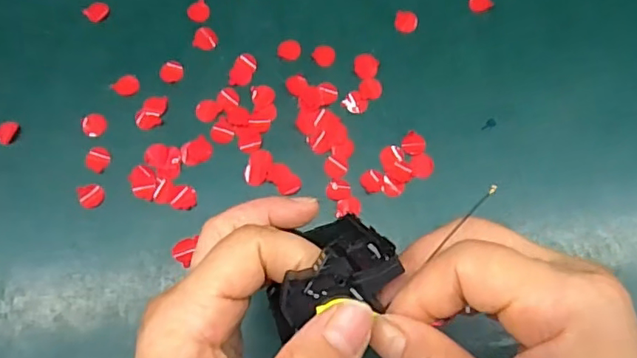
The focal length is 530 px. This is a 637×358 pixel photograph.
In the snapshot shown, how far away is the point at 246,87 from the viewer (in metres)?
0.372

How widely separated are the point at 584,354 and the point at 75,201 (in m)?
0.310

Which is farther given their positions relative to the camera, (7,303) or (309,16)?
(309,16)

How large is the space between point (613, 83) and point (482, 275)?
0.893ft

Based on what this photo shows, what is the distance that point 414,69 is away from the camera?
376 millimetres

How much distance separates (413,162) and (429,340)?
18.6 cm

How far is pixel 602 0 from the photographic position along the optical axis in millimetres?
389

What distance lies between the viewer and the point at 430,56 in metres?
0.378

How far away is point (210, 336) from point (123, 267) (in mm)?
181

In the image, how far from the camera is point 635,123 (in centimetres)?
36.5

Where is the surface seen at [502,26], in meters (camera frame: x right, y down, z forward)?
(0.138, -0.114, 0.387)

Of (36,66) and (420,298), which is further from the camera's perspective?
(36,66)

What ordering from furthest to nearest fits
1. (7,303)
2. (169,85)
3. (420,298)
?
(169,85), (7,303), (420,298)

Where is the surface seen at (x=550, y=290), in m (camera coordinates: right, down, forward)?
(0.072, 0.034, 0.166)

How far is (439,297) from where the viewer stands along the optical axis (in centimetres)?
18.7

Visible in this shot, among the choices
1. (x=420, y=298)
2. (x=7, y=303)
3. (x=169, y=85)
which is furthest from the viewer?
(x=169, y=85)

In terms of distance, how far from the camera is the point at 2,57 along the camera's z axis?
383mm

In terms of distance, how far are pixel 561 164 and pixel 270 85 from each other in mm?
209

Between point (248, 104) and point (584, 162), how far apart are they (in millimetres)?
235

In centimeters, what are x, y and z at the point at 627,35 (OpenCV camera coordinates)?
(22.8, -10.7, 38.2)

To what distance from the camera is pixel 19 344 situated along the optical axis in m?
0.331

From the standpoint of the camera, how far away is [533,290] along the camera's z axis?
16.8 cm

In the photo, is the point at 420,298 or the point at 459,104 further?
the point at 459,104
